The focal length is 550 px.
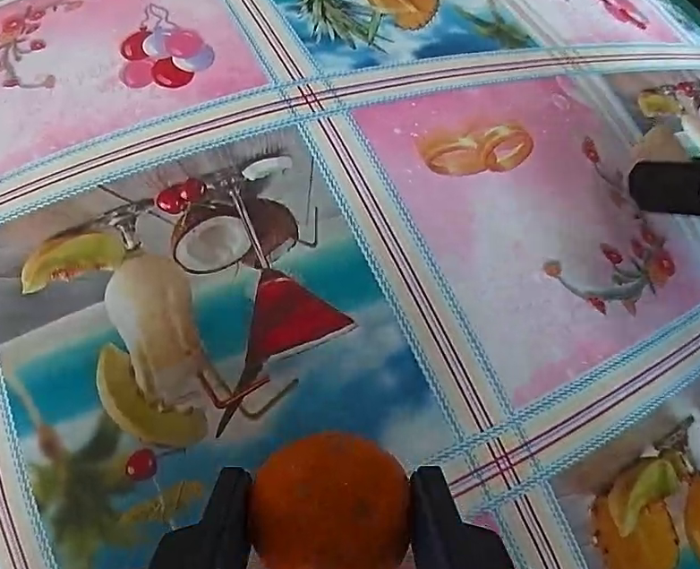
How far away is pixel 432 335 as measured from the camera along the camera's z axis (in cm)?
17.3

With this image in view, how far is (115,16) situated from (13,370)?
0.563 ft

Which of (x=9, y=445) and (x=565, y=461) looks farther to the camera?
(x=565, y=461)

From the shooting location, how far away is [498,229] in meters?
0.196

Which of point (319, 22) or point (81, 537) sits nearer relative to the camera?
point (81, 537)

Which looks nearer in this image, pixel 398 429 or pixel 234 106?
pixel 398 429

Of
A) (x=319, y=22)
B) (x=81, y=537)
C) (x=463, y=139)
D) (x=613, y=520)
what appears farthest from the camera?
(x=319, y=22)

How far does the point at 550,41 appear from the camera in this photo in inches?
10.32

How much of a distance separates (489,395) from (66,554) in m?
0.135

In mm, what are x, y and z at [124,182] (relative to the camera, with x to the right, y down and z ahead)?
(-78, -37, 180)

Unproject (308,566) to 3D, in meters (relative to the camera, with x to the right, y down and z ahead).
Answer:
(-0.008, 0.054, 0.095)

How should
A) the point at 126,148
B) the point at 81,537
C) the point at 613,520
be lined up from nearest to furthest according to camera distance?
1. the point at 81,537
2. the point at 613,520
3. the point at 126,148

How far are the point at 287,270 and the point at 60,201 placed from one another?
0.085 m

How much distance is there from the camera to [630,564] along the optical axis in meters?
0.147

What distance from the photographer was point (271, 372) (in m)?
0.159

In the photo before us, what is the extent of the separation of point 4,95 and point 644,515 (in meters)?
0.297

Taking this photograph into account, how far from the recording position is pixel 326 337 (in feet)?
0.547

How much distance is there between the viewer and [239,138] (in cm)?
19.5

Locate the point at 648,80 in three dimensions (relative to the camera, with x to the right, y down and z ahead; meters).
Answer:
(0.170, -0.120, 0.267)

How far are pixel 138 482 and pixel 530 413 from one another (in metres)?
0.121

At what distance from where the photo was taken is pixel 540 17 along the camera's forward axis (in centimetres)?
27.3

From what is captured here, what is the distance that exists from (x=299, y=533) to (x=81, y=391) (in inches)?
3.47

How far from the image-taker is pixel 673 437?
6.72 inches
